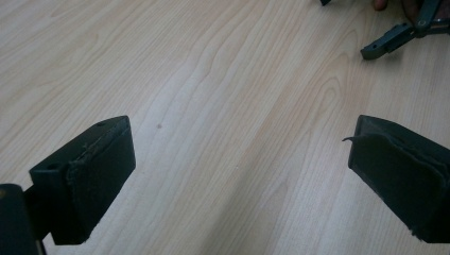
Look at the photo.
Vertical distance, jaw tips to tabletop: 7.8 cm.
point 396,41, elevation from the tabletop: 3.1 cm.
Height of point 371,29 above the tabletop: 0.0 cm.
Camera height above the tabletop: 17.9 cm.
